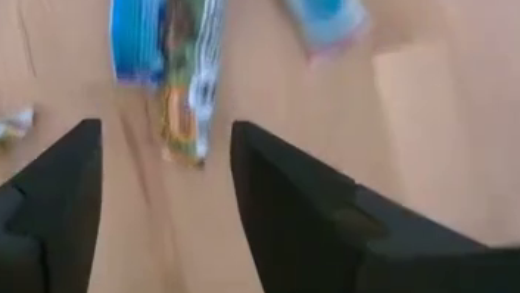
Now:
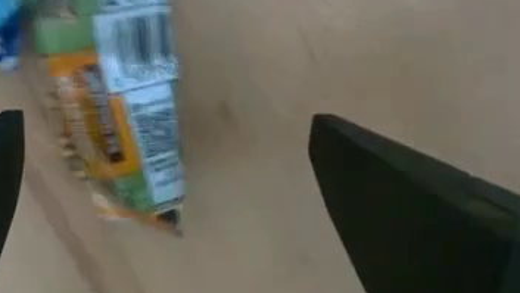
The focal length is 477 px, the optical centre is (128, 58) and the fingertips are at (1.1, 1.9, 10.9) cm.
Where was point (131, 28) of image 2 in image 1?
[203, 84]
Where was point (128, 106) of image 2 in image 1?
[196, 114]
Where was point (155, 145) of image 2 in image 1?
[202, 132]
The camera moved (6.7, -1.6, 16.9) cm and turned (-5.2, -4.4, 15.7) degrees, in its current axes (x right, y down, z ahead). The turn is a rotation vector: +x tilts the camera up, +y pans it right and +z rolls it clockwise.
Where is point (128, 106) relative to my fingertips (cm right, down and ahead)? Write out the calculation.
Match in image 1: (196, 114)
Lens distortion: small
Corrected for the turn = (196, 114) rotated by (5.2, 4.4, -15.7) degrees = (240, 46)
Shift in x = 240 - 128 = 112 px
Pixels from centre = 240 - 128 = 112 px
Depth = (focal length * move right - pixels from centre * move ahead) / shift = (477 * 6.7 - 112 * 16.9) / 112 = (3195.9 - 1892.8) / 112 = 1303.1 / 112 = 11.6 cm
Right of the camera = (x - centre x) * depth / focal length = (128 - 128) * 11.6 / 477 = 0.0 cm
Down from the camera = (y - centre y) * depth / focal length = (106 - 58) * 11.6 / 477 = 1.2 cm
Offset = (right, down, depth) - fingertips = (0.0, 1.2, 11.6) - (1.1, 1.9, 10.9) = (-1.1, -0.7, 0.7) cm
Between the fingers? maybe
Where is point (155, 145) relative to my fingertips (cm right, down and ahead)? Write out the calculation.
Match in image 1: (202, 132)
Lens distortion: small
Corrected for the turn = (202, 132) rotated by (5.2, 4.4, -15.7) degrees = (250, 62)
Shift in x = 250 - 155 = 95 px
Pixels from centre = 250 - 128 = 122 px
Depth = (focal length * move right - pixels from centre * move ahead) / shift = (477 * 6.7 - 122 * 16.9) / 95 = (3195.9 - 2061.8) / 95 = 1134.1 / 95 = 11.9 cm
Right of the camera = (x - centre x) * depth / focal length = (155 - 128) * 11.9 / 477 = 0.7 cm
Down from the camera = (y - centre y) * depth / focal length = (145 - 58) * 11.9 / 477 = 2.2 cm
Offset = (right, down, depth) - fingertips = (0.7, 2.2, 11.9) - (1.1, 1.9, 10.9) = (-0.4, 0.3, 1.0) cm
Between the fingers? maybe
